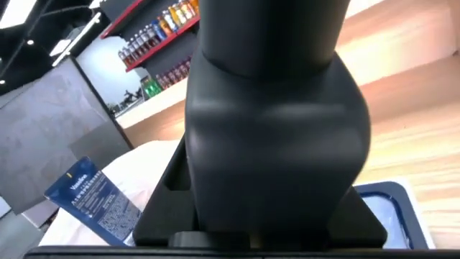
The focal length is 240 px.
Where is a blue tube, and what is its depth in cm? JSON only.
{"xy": [85, 193], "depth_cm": 32.7}
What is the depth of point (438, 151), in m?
0.263
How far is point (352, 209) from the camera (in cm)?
7.8
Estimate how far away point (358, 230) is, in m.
0.071
